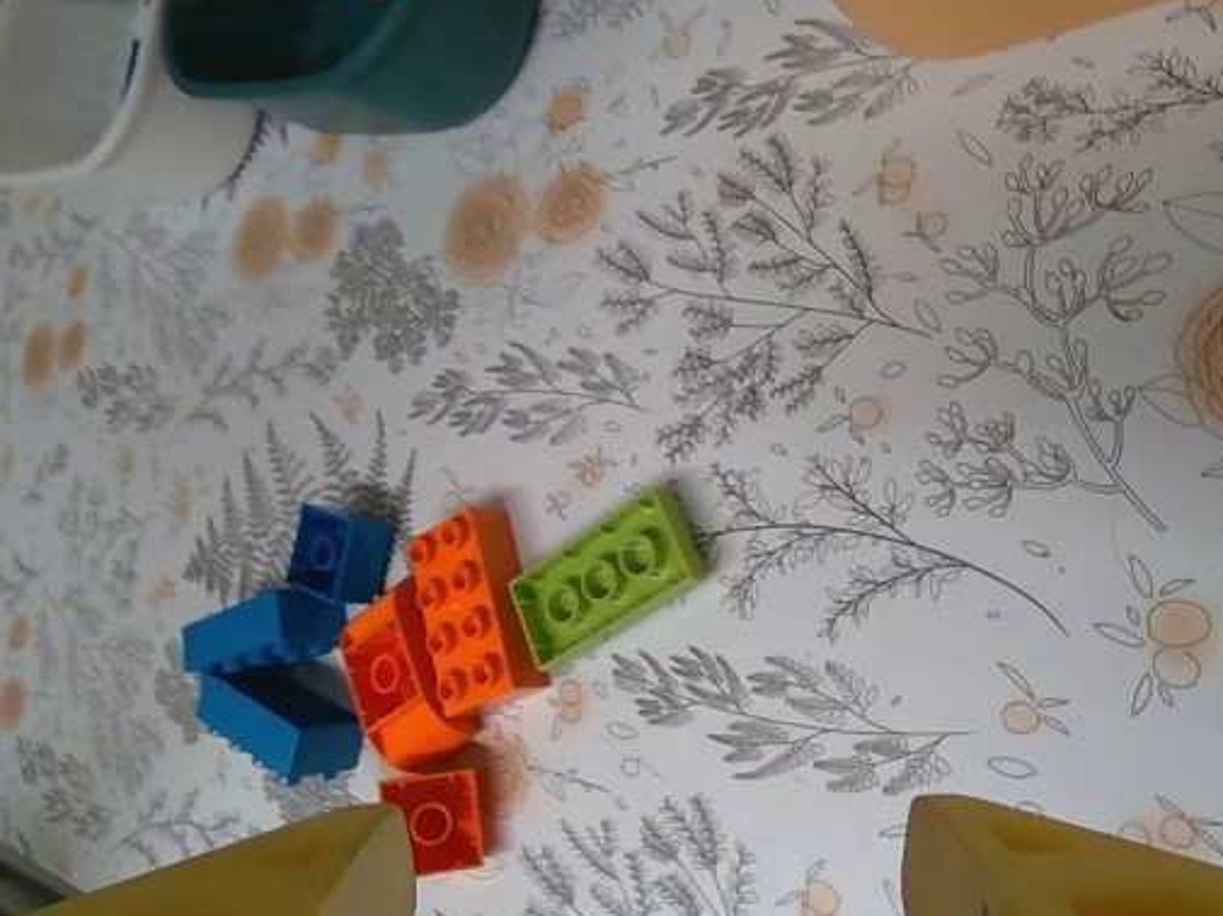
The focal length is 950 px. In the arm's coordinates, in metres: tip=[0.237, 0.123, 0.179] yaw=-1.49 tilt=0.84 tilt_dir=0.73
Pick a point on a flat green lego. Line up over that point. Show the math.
Flat green lego: pixel (609, 577)
Spot straight below the gripper: (1037, 737)
Offset right in the image ≈ -0.123 m
Offset up in the image ≈ 0.047 m
Image right, in the arm's axes = (cos(yaw), sin(yaw)) = (cos(-1.49), sin(-1.49)) = (0.081, -0.997)
Image up, in the arm's axes = (-sin(yaw), cos(yaw)) = (0.997, 0.081)
Move = offset right * image right + offset up * image up = -0.123 * (0.081, -0.997) + 0.047 * (0.997, 0.081) = (0.037, 0.126) m
Goal = tip + move = (0.237, 0.123) + (0.037, 0.126) = (0.274, 0.249) m
Distance to move = sqrt(0.037^2 + 0.126^2) = 0.131 m
Already lined up (within 0.02 m)? 0.131 >= 0.02, so no
